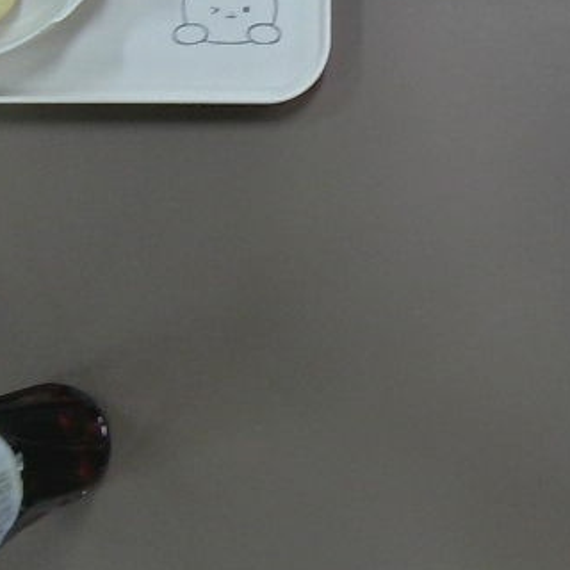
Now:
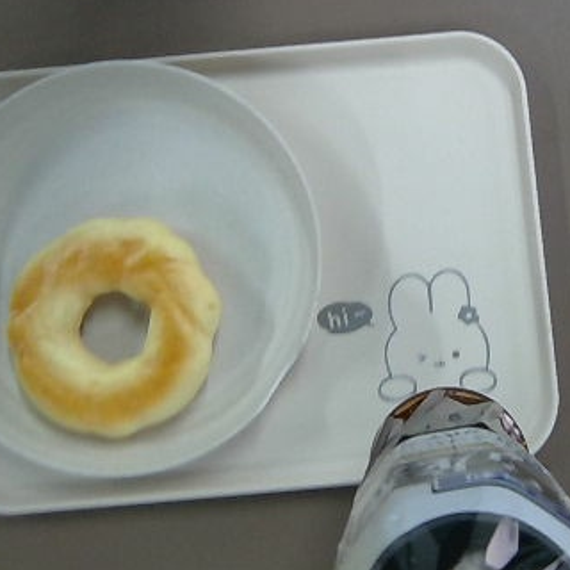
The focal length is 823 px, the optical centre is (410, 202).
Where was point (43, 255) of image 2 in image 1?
out of view
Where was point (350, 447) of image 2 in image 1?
[142, 79]
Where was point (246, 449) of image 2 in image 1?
[49, 76]
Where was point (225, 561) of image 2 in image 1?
[20, 173]
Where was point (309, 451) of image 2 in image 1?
[104, 82]
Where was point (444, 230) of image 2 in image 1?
out of view
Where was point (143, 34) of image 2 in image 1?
out of view
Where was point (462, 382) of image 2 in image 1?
[249, 33]
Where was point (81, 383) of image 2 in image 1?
out of view
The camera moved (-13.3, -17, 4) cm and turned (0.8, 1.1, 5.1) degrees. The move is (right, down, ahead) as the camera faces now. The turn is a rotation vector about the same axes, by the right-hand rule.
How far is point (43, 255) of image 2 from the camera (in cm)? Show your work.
Match in image 1: out of view, so can't triangulate
Depth by eye ≈ 40.1 cm
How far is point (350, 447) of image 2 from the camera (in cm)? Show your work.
Match in image 1: (142, 79)
Lens distortion: small
Without the rotation = (142, 79) rotated by (-0.8, -1.1, -5.1) degrees = (115, 115)
Parallax in y = 115 − 447 = -332 px
Pixels from centre = 115 − 202 = -87 px
Depth = (focal length × move down − pixels from centre × move ahead) ÷ parallax = (823 × (-17) − (-87) × 4) ÷ (-332) = (-13991 − (-348)) ÷ (-332) = -13643 ÷ (-332) = 41.1 cm
